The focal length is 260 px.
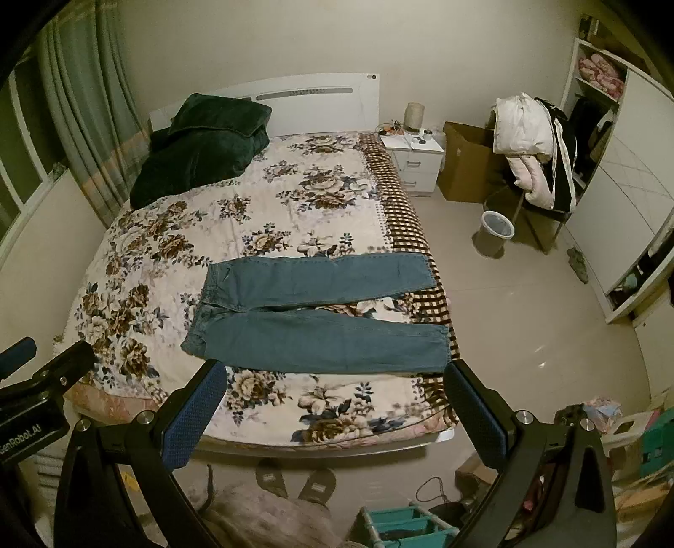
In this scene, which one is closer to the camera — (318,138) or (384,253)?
(384,253)

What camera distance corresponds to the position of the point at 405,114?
1652 millimetres

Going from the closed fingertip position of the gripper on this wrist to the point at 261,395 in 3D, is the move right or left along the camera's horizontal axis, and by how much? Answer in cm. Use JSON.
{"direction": "left", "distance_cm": 21.8}

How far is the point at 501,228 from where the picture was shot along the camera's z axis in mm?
1512

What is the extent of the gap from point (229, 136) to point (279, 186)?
1.702 feet

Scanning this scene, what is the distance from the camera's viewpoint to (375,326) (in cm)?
79.0

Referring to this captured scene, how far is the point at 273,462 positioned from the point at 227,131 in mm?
1794

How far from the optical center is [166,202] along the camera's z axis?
1220mm

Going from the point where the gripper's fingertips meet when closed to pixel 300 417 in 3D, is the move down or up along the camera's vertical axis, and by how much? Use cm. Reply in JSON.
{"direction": "down", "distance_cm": 33.8}

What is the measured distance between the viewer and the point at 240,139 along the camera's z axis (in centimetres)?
131.9

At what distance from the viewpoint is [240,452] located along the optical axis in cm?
66.9

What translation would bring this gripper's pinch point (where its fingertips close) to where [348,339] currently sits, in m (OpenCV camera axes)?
(0.040, 0.123, 0.642)

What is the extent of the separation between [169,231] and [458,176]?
199.3 cm

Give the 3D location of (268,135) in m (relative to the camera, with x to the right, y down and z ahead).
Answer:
(-0.483, -1.108, 1.647)

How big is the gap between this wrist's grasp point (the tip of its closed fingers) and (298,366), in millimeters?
648

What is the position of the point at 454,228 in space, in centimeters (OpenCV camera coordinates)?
(90.4, -43.1, 177.3)

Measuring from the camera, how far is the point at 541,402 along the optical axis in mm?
1027

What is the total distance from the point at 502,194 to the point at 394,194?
1.24 metres

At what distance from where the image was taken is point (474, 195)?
6.154ft

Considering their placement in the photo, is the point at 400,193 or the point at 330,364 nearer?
the point at 330,364

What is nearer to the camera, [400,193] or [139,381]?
[139,381]

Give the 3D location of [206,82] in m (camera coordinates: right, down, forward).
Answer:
(-0.927, -1.476, 1.273)

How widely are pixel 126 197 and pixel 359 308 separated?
1836 millimetres

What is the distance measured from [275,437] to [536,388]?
142.7 centimetres

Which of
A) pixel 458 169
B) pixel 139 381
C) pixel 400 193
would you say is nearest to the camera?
pixel 139 381

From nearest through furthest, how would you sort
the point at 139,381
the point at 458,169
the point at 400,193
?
1. the point at 139,381
2. the point at 400,193
3. the point at 458,169

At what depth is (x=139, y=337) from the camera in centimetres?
75.8
